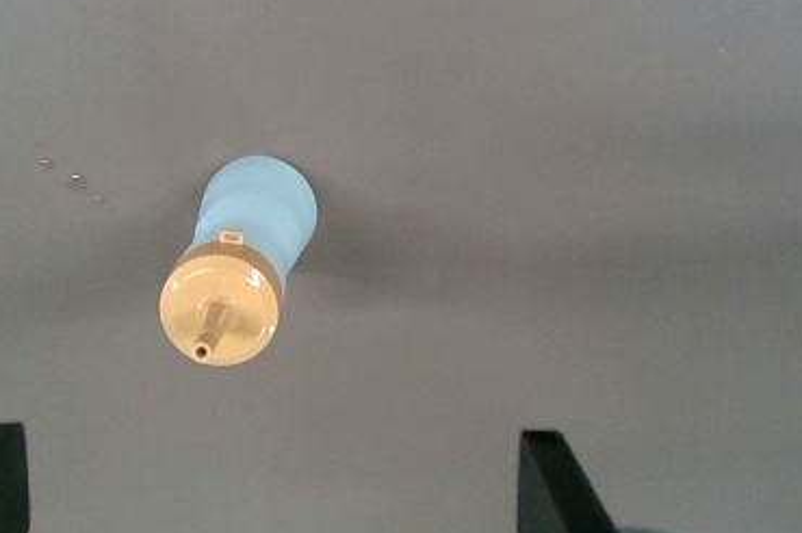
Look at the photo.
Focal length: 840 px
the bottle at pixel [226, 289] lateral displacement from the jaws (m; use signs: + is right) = -0.034
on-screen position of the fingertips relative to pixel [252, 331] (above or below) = below
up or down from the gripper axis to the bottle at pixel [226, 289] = down
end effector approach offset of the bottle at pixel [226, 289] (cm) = 19.9
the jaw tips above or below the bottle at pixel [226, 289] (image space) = below
